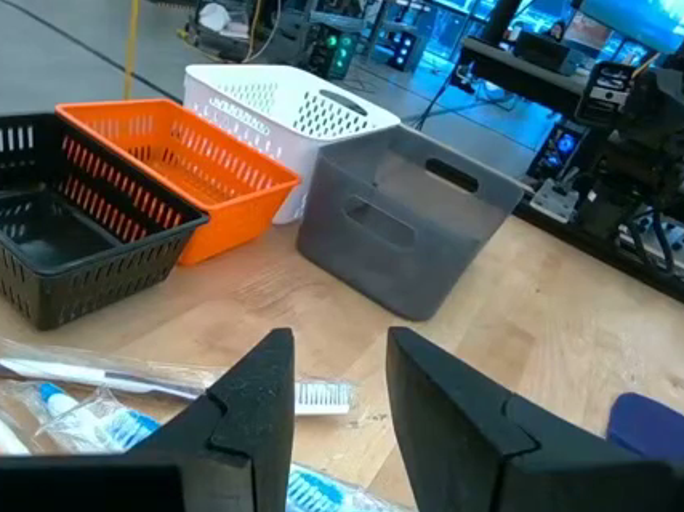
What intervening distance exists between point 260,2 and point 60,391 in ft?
15.36

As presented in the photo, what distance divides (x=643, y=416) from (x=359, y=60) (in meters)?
5.38

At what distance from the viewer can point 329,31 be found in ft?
15.11

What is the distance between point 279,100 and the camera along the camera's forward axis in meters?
0.57

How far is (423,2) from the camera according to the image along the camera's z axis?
4938 millimetres

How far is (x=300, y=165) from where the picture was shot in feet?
1.30

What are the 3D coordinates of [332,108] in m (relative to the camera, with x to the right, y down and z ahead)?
(-0.012, -0.161, 0.564)

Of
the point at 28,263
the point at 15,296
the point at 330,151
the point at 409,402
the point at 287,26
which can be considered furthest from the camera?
the point at 287,26

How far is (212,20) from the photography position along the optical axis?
4285mm

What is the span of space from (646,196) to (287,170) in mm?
465

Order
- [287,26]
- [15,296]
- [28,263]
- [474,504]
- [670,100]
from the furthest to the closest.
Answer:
1. [287,26]
2. [670,100]
3. [15,296]
4. [28,263]
5. [474,504]

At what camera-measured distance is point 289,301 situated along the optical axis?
0.35 m

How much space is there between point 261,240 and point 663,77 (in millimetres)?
375

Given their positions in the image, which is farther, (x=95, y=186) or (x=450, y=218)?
(x=450, y=218)

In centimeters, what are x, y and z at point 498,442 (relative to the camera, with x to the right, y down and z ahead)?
(1.8, 2.2, 6.4)

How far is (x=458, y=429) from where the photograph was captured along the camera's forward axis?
0.238 ft

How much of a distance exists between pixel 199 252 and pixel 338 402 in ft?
0.45

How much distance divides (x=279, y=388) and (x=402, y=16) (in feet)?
18.54

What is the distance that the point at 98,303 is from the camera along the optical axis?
0.27m

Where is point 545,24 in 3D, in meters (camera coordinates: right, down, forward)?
(0.424, -0.488, 1.132)

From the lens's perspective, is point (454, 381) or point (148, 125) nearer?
point (454, 381)

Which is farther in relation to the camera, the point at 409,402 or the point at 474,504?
the point at 409,402

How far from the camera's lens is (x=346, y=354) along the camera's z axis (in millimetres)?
332
